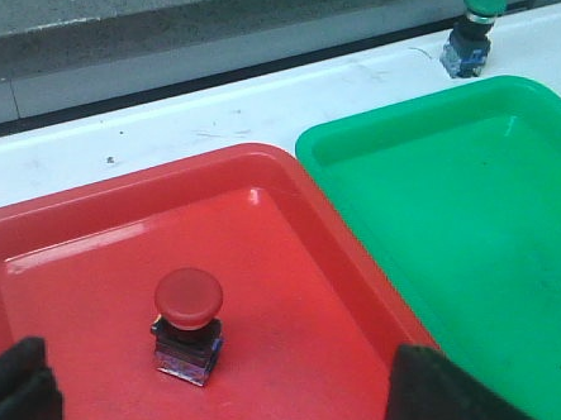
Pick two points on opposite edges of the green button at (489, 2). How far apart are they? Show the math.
Actual size ≈ 3.7 cm
Edges: (465, 2), (505, 2)
Size in the image = 505 - 465 = 40 px
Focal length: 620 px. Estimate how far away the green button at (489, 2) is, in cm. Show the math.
Distance = focal length · actual size / size in the image = 620 · 3.7 / 40 = 57.4 cm
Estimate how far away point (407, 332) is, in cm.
38.7
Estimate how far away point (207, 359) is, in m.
0.37
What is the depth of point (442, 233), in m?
0.48
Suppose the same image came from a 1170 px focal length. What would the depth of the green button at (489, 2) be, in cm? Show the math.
Distance = focal length · actual size / size in the image = 1170 · 3.7 / 40 = 108.2 cm
